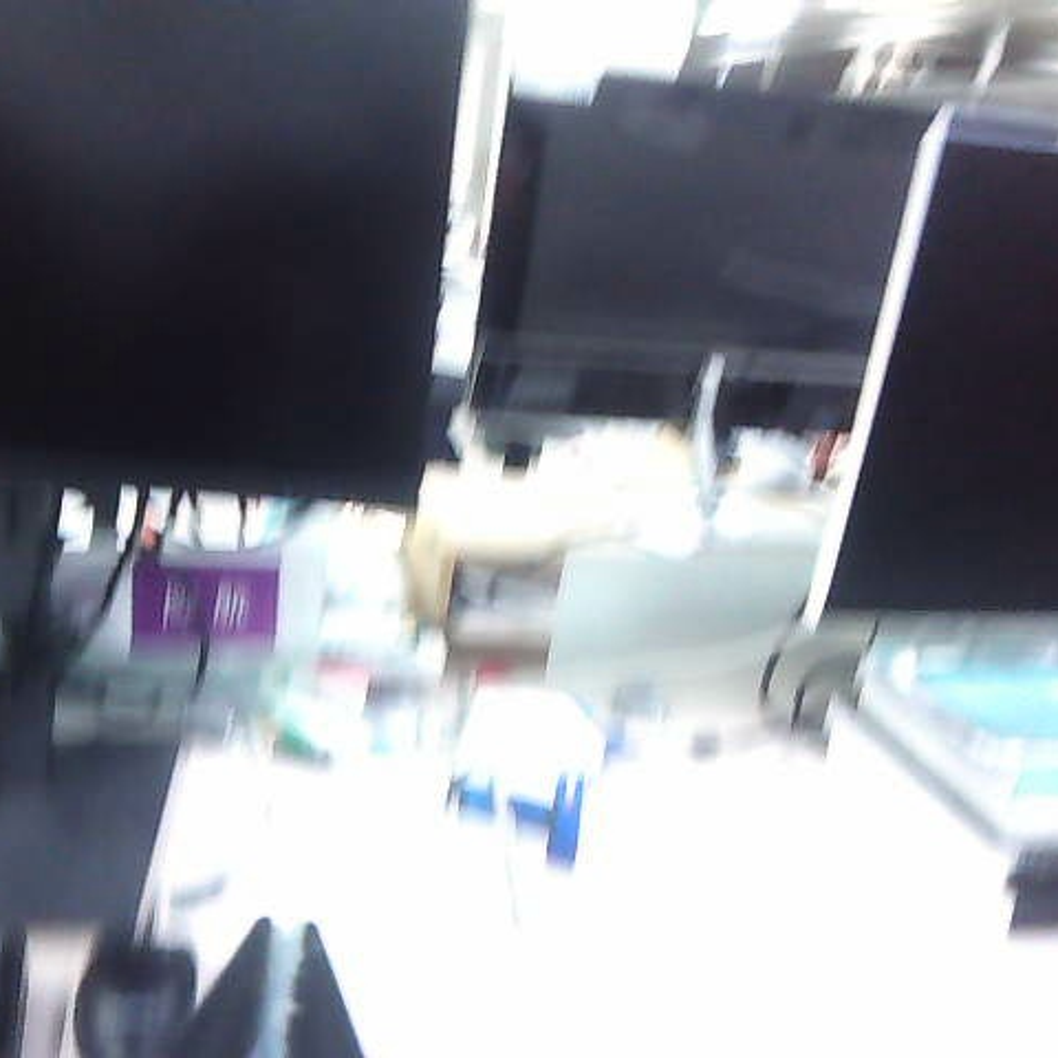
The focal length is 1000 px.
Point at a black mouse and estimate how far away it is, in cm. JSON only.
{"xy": [135, 992], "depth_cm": 51.4}
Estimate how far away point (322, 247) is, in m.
0.514
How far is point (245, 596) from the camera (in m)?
0.770
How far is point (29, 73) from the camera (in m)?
0.486
